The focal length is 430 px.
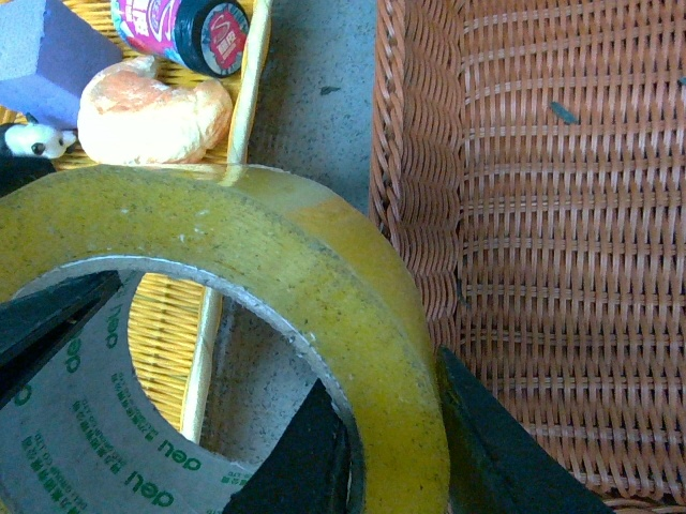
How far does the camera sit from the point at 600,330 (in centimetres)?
20.0

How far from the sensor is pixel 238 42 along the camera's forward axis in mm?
264

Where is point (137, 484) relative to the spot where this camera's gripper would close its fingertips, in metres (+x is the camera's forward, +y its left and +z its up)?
(0.019, 0.066, -0.041)

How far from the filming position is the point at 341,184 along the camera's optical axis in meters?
0.258

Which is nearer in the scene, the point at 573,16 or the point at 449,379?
the point at 449,379

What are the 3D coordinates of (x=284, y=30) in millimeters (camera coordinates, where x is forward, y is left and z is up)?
(291, 41, 159)

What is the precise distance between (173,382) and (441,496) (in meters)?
0.225

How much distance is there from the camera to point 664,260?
19.5 centimetres

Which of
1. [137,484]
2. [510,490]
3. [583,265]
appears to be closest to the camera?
[510,490]

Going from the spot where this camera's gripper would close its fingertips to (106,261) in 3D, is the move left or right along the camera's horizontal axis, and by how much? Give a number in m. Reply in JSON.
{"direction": "left", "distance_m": 0.051}

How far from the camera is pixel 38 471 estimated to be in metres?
0.102

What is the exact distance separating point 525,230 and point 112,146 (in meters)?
0.237

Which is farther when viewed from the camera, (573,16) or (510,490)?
(573,16)

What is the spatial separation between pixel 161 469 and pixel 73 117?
269 mm

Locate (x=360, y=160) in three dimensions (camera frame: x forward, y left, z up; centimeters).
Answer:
(25.7, -1.0, 6.2)

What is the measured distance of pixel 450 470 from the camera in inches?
3.17

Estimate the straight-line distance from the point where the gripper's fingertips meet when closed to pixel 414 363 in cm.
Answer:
2.9

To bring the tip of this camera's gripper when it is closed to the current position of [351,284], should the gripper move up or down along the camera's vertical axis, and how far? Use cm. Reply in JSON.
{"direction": "up", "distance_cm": 1.9}

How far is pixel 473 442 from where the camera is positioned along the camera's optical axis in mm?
72

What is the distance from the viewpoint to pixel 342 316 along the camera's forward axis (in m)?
0.070

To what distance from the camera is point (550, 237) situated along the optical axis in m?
0.210

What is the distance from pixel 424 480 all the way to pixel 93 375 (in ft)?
0.322

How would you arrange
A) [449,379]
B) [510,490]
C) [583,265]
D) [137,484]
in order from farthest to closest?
[583,265]
[137,484]
[449,379]
[510,490]

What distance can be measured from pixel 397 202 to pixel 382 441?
0.120 m

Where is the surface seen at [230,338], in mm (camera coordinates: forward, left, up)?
(263, 69, -47)

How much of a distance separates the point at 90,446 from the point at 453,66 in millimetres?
233

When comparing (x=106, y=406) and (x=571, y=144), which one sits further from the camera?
(x=571, y=144)
